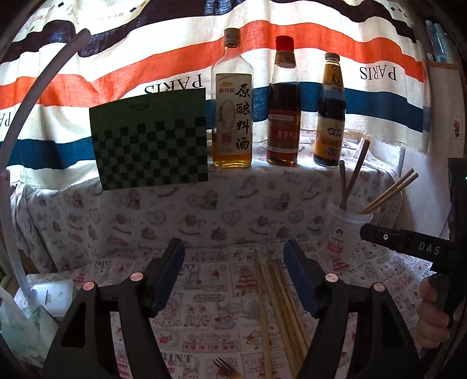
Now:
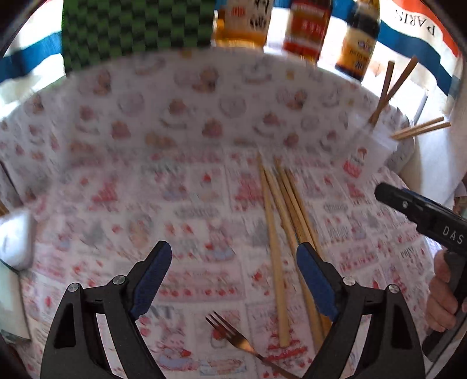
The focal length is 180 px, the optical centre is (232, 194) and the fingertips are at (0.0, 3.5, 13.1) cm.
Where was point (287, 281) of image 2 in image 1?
[272, 340]
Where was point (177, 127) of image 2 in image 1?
[192, 235]
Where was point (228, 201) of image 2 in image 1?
[231, 289]
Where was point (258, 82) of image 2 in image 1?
[248, 196]
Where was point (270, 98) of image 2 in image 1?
[259, 207]
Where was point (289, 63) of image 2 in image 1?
[270, 177]
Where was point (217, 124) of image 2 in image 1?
[222, 231]
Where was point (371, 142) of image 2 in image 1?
[345, 223]
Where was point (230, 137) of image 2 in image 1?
[233, 239]
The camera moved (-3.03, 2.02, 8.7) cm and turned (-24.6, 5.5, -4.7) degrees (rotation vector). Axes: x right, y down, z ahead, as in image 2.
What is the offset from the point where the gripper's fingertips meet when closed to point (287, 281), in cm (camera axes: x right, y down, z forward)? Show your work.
Match in image 1: (272, 340)
Lens distortion: noticeable, but triangulation still works here
Corrected for the turn = (272, 340) rotated by (24.6, -5.5, 4.7) degrees = (241, 241)
Disparity in x = 241 - 287 = -46 px
Pixels from centre = 241 - 232 = 9 px
Depth = (focal length * move right - pixels from centre * move ahead) / disparity = (180 * (-3.03) - 9 * 8.7) / (-46) = (-545.4 - 78.3) / (-46) = -623.7 / (-46) = 13.6 cm
Right of the camera ≈ 4.7 cm
Down from the camera ≈ 7.5 cm
Offset = (right, down, depth) - fingertips = (4.7, 7.5, 13.6) - (0.0, 3.5, 13.1) = (4.7, 4.0, 0.5) cm
Is that point where the fingertips would close? no
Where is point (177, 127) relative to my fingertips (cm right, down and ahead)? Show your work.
Match in image 1: (192, 235)
Lens distortion: too large to triangulate
Depth ≈ 22.5 cm
Right of the camera ≈ -7.5 cm
Down from the camera ≈ -9.1 cm
Offset = (right, down, depth) - fingertips = (-7.5, -9.1, 22.5) - (0.0, 3.5, 13.1) = (-7.5, -12.6, 9.4) cm
Is that point where the fingertips would close? no
